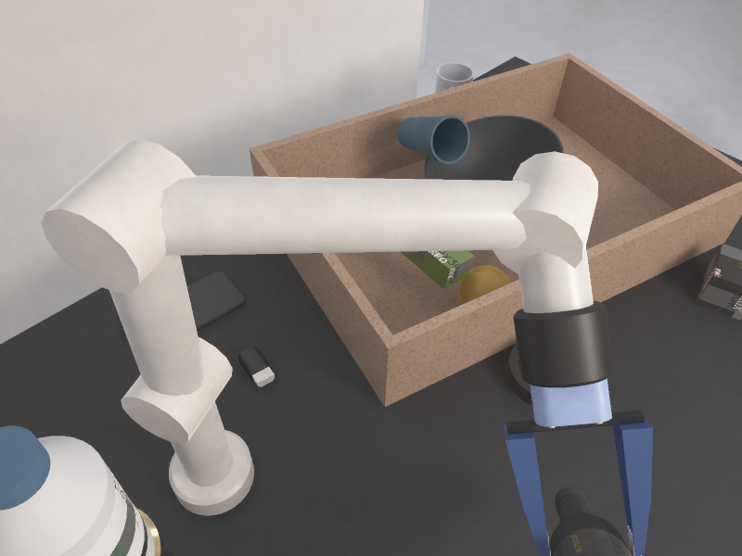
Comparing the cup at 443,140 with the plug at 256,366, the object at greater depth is the cup.
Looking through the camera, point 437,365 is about 74 cm away.
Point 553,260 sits 44 cm from the camera.
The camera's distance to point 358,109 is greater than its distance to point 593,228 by 53 cm.
